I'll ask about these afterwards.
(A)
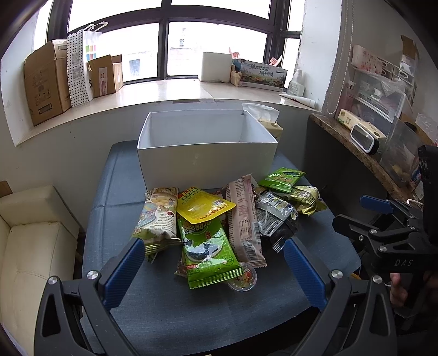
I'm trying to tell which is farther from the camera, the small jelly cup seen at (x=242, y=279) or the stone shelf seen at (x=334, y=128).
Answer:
the stone shelf
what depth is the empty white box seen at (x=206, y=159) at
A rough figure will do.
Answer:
32 centimetres
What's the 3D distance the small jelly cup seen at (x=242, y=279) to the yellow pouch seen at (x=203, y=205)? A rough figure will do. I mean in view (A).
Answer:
14 centimetres
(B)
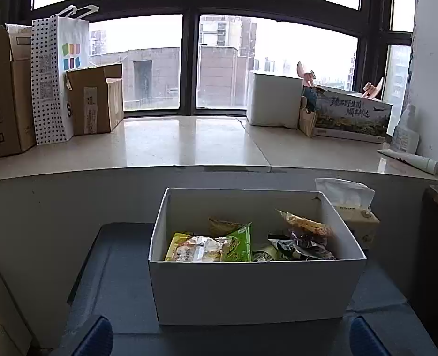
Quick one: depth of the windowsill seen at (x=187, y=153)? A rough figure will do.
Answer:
67 centimetres
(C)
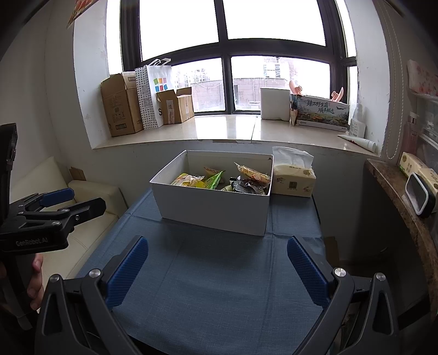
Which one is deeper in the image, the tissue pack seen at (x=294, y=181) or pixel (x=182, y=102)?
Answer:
pixel (x=182, y=102)
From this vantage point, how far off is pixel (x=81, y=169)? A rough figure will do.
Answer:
96 centimetres
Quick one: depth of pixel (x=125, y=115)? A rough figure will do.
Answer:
82 centimetres
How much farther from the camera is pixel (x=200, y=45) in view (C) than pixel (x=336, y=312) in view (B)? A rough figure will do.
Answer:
42 centimetres
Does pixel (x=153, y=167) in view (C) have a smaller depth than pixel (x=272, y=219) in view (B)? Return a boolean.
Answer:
false
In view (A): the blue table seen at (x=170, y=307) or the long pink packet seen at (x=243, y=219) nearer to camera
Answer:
the blue table
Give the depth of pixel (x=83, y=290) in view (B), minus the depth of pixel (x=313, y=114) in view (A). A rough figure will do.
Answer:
-21 centimetres
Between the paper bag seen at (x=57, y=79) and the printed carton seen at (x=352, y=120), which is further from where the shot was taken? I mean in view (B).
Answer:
the printed carton
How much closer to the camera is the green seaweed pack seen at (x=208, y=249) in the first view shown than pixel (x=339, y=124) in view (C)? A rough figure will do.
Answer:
41 centimetres
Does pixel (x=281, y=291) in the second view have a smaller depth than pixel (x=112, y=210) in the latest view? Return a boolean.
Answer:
true
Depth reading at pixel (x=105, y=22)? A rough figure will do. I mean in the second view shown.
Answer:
95 centimetres
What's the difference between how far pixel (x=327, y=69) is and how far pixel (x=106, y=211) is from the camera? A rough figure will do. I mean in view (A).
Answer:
20 centimetres
